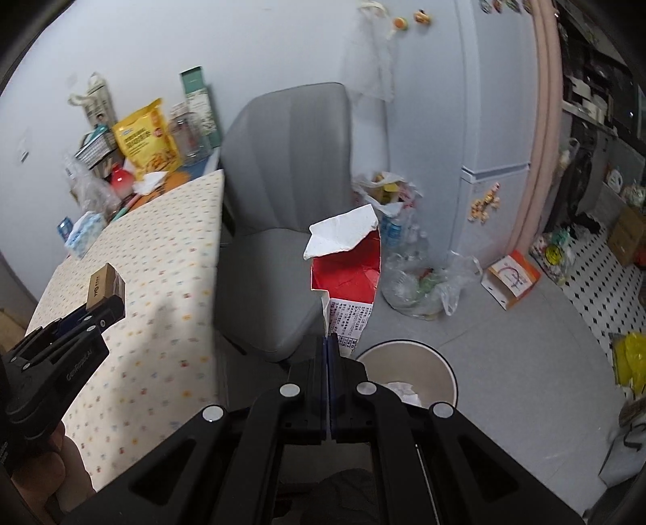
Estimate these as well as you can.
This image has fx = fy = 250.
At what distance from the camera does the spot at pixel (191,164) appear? About 708 mm.
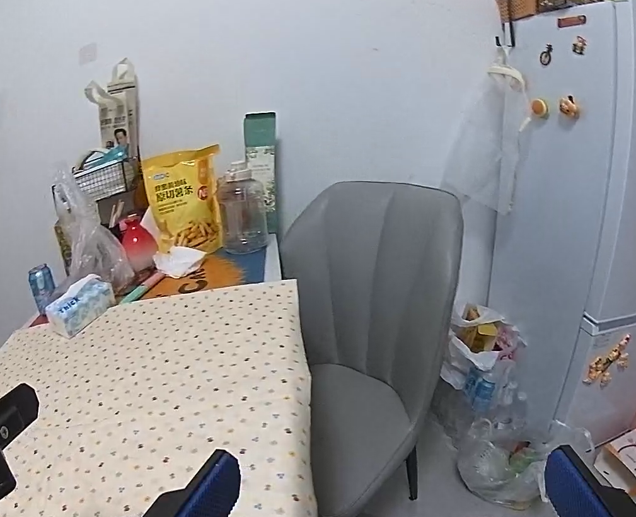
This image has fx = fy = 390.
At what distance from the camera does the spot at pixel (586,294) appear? About 830 mm.
